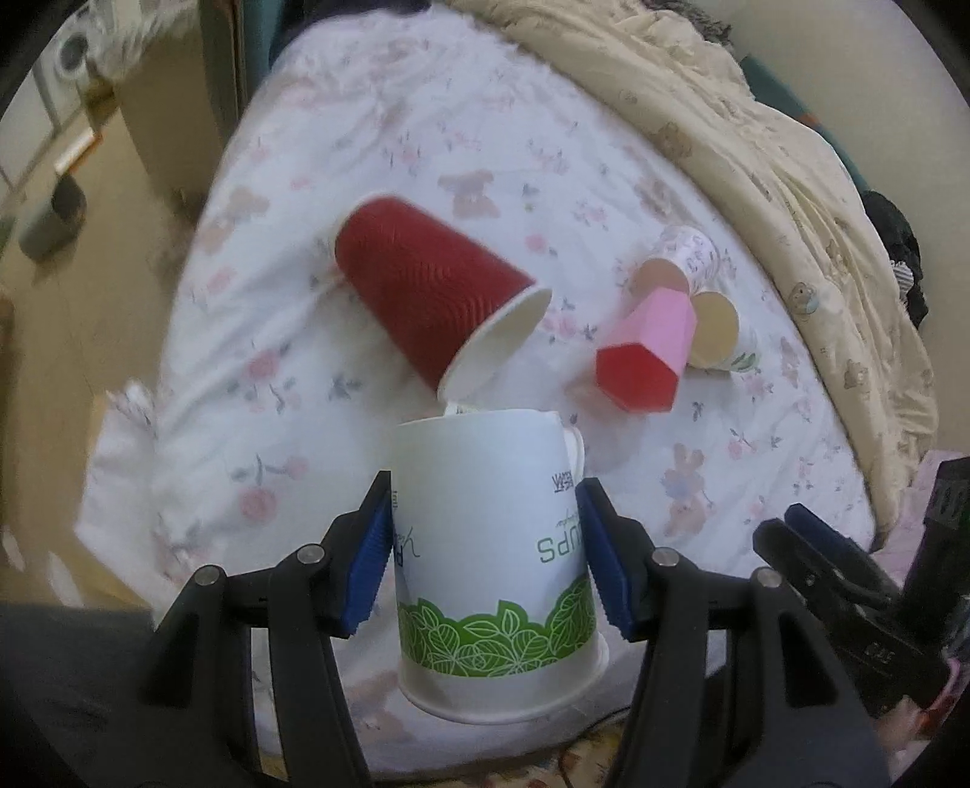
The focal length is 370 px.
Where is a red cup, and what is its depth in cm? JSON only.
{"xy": [449, 302], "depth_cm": 17.4}
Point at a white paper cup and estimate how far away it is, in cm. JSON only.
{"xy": [496, 614], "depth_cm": 7.6}
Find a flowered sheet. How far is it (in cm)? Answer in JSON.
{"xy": [284, 392], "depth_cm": 19.4}
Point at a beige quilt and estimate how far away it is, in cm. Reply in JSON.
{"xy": [769, 173], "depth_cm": 42.3}
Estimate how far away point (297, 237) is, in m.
0.216
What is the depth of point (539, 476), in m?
0.090
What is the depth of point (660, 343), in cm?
23.1
